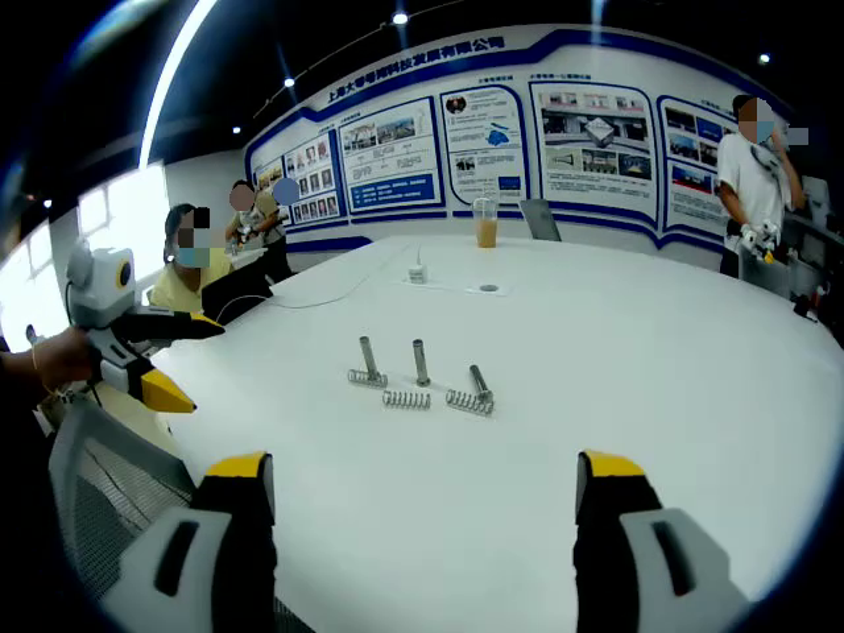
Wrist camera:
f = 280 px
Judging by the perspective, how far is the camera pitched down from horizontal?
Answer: about 26 degrees
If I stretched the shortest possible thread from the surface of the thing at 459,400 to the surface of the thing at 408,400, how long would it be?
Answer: about 1.7cm
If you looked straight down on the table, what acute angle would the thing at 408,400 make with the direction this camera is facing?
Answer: about 76 degrees
